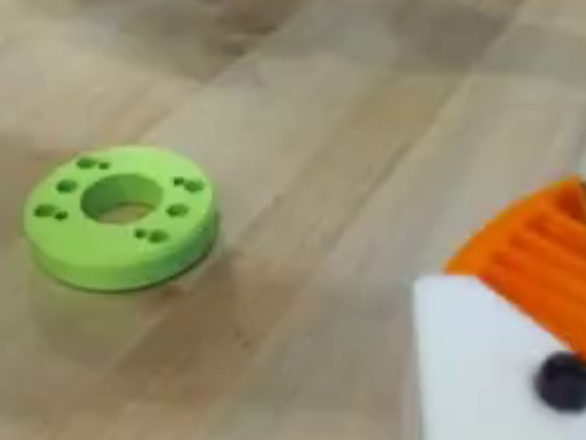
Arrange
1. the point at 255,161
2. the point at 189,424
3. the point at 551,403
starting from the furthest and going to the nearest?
the point at 255,161 → the point at 189,424 → the point at 551,403

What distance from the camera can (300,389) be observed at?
1.159 feet

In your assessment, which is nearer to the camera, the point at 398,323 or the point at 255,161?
the point at 398,323

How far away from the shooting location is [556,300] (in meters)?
0.135

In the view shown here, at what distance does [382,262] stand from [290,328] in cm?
6.0

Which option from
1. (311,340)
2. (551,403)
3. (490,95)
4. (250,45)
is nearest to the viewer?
(551,403)

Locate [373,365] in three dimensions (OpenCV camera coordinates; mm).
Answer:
(34, 61, 362)

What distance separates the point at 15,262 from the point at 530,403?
0.342m

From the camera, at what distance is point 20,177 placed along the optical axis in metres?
0.461

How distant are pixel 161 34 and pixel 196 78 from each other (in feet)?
0.212

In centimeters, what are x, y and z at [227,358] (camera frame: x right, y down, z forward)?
(-2.7, 5.8, 36.7)

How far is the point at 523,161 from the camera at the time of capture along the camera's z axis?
47.4 cm

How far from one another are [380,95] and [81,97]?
0.179 meters

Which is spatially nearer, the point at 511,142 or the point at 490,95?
the point at 511,142

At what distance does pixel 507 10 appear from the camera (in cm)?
61.5

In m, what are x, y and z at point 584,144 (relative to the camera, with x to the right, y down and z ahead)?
(0.171, -0.044, 0.486)

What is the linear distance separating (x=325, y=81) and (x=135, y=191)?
16.0 centimetres

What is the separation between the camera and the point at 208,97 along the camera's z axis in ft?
1.708

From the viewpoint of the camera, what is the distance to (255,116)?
50.5cm

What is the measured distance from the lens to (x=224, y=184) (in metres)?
0.456

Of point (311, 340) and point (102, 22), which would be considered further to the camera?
point (102, 22)

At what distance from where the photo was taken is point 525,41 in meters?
0.580

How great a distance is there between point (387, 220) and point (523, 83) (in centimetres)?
16.8
